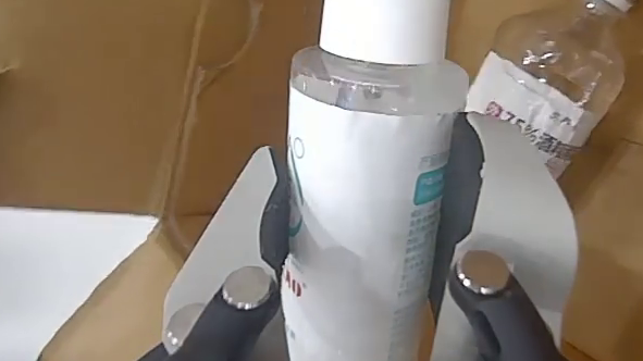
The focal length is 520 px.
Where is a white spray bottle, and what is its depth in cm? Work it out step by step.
Position in the image: (373, 95)
Edge pixels: (290, 96), (451, 126)
Size in the image = √((451 − 290)² + (126 − 96)²) = 164 px
Real size ≈ 3.3 cm
Distance = focal length × real size ÷ size in the image = 520 × 3.3 ÷ 164 = 10.5 cm
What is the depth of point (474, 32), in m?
0.326
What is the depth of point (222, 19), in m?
0.271
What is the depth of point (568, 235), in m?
0.093
